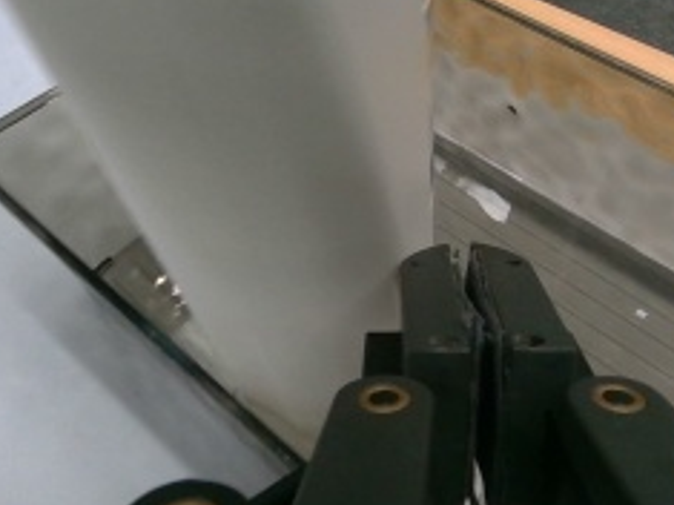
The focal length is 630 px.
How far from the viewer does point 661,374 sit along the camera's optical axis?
0.667 feet

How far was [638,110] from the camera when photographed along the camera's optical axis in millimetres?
190

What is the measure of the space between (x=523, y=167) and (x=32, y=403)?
20.3 centimetres

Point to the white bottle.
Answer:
(228, 133)

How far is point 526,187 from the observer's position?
9.99 inches

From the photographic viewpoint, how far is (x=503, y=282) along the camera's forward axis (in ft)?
0.303

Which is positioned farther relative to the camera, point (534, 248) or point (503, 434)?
point (534, 248)

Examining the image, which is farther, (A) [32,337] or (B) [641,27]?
(B) [641,27]

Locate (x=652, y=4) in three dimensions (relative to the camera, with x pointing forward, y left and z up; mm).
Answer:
(1280, -681, 538)

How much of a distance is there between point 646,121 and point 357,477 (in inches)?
6.89

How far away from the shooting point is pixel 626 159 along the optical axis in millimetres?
206

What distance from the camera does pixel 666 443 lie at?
59 millimetres

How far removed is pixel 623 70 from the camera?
0.609ft

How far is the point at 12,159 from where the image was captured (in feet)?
0.660

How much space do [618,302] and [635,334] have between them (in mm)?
14

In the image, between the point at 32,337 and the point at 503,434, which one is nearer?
the point at 503,434

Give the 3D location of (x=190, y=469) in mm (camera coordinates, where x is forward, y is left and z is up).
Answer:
(208, 47, -71)

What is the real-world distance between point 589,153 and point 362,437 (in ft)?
0.611
